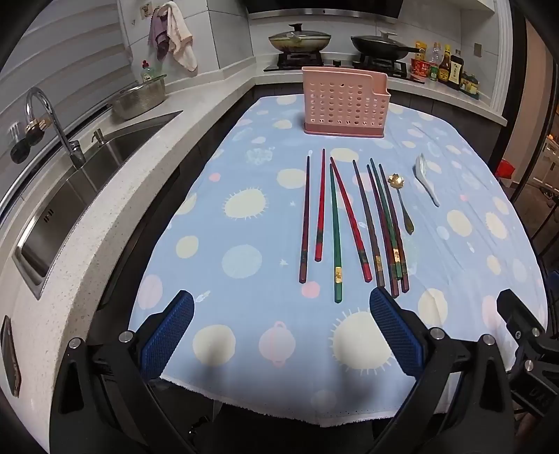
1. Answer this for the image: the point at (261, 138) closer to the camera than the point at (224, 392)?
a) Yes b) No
b) No
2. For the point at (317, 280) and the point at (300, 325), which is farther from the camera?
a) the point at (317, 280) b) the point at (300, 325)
a) the point at (317, 280)
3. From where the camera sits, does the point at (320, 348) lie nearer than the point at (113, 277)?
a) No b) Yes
b) Yes
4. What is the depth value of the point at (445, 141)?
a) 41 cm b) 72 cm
a) 41 cm
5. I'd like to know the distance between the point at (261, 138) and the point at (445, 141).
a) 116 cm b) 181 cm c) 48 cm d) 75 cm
c) 48 cm
